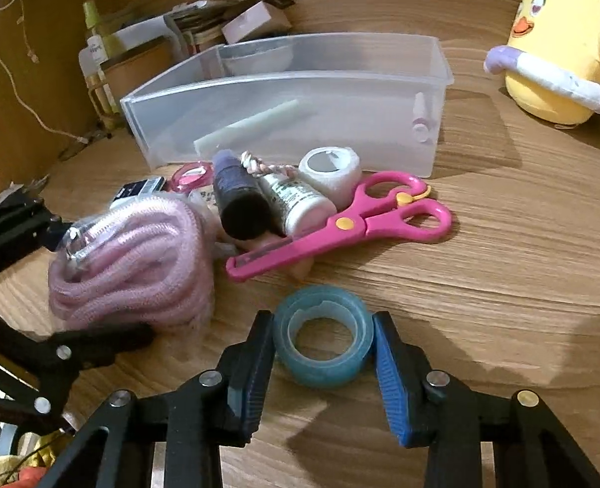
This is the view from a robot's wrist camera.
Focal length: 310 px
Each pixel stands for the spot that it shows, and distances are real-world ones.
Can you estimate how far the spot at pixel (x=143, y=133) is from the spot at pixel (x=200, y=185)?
Somewhere around 3.7 in.
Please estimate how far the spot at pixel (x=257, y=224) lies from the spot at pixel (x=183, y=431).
roughly 4.3 in
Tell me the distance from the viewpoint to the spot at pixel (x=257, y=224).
The depth is 6.0 in.
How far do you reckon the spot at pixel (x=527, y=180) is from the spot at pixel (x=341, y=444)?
Estimated: 8.5 in.
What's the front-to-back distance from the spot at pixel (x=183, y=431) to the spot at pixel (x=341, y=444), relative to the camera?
I'd say 1.6 in.
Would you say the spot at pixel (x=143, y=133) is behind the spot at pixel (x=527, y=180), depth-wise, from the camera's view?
yes
